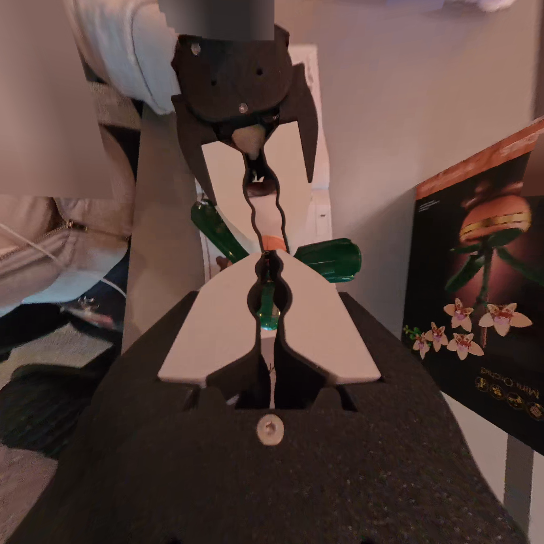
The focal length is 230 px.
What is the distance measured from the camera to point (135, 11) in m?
0.20

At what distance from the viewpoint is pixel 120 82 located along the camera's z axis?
0.24 m

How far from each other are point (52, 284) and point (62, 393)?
6.21 inches

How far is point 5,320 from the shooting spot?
1.253 ft

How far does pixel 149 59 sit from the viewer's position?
0.22 metres

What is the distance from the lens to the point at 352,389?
6.1cm

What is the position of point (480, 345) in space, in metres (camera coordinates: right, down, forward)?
(0.197, 0.069, 0.215)

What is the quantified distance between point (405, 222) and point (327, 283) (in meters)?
0.29

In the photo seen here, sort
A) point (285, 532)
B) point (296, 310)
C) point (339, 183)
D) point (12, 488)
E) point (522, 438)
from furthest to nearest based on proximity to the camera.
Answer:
point (339, 183) → point (522, 438) → point (12, 488) → point (296, 310) → point (285, 532)

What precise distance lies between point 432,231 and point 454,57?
27.6 cm

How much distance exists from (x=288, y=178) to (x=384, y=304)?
249 mm

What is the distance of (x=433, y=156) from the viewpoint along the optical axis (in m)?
0.33

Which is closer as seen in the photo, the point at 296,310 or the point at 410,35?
the point at 296,310

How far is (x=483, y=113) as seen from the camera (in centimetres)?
34.1

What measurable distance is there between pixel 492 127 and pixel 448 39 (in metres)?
0.14

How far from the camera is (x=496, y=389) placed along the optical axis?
0.20m

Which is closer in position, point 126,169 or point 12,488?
point 12,488

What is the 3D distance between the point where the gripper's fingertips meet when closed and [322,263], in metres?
0.04

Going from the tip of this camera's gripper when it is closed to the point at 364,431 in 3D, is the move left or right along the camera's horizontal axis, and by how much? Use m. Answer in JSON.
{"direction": "right", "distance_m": 0.021}

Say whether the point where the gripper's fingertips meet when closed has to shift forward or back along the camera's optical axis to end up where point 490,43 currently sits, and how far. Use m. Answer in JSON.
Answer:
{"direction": "forward", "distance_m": 0.199}

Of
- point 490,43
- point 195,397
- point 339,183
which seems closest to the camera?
point 195,397

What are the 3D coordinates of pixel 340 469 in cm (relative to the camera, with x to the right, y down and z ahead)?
(1.3, 3.8, 4.4)

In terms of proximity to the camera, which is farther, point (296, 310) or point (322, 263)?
point (322, 263)

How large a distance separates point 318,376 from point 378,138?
0.37 m

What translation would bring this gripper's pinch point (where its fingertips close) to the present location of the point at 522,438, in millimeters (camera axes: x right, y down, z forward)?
(196, 140, 34)

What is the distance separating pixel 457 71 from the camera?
0.34 metres

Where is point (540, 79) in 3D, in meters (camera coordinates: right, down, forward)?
(0.413, -0.295, 0.351)
